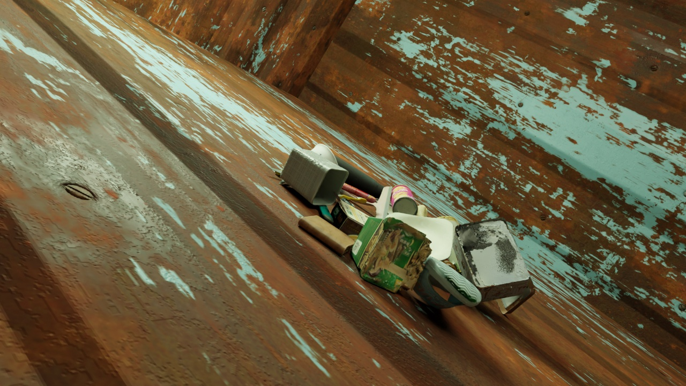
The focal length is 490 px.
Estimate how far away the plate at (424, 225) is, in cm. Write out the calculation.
Edge pixels: (392, 212), (444, 259)
Actual span ≈ 16.0 cm
Apparent span = √((444 - 392)² + (259 - 212)²) = 70 px
Distance from the camera = focal length × actual span / apparent span = 490 × 16.0 / 70 = 112.0 cm
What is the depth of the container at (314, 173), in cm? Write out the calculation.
Edge pixels: (285, 164), (339, 192)
Actual span ≈ 13.6 cm
Apparent span = √((339 - 285)² + (192 - 164)²) = 61 px
Distance from the camera = focal length × actual span / apparent span = 490 × 13.6 / 61 = 109.2 cm
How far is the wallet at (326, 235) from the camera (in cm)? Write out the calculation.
Edge pixels: (302, 216), (350, 250)
Actual span ≈ 11.0 cm
Apparent span = √((350 - 302)² + (250 - 216)²) = 59 px
Distance from the camera = focal length × actual span / apparent span = 490 × 11.0 / 59 = 91.4 cm
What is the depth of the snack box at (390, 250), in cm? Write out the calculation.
Edge pixels: (358, 236), (423, 269)
Actual span ≈ 13.2 cm
Apparent span = √((423 - 358)² + (269 - 236)²) = 73 px
Distance from the camera = focal length × actual span / apparent span = 490 × 13.2 / 73 = 88.6 cm
